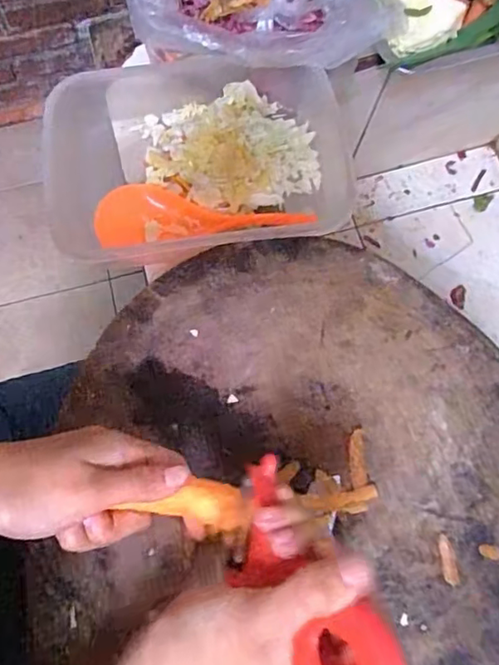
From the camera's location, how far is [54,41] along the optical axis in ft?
3.570

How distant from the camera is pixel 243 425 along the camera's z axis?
0.413 m

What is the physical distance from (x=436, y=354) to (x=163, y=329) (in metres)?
0.197

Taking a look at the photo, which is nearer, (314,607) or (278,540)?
(314,607)

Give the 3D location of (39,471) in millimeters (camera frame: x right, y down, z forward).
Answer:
(-101, 64, 279)

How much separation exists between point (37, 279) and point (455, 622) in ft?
3.584

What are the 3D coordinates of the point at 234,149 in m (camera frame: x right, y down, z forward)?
(-0.013, -0.157, 0.464)

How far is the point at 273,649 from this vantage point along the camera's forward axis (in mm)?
244

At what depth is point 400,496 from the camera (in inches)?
16.12

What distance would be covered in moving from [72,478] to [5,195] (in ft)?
3.967

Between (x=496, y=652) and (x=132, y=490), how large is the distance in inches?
9.79

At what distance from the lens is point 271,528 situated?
0.889ft

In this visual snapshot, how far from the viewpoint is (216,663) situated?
0.255 meters

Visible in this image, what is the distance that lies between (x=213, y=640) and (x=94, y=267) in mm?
1087

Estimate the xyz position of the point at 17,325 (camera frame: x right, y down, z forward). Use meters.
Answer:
(-0.524, -0.020, 1.245)

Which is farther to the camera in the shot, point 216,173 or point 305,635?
point 216,173

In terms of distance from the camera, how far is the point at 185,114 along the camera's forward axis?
0.501m

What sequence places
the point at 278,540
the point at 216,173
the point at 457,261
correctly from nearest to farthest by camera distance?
the point at 278,540, the point at 216,173, the point at 457,261

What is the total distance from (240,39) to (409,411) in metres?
0.323

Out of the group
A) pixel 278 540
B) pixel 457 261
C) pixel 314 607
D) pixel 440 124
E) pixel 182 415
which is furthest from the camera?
pixel 457 261

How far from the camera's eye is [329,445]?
0.413 metres

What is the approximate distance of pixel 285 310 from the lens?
431 millimetres

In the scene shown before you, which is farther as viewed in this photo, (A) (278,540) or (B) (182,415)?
(B) (182,415)
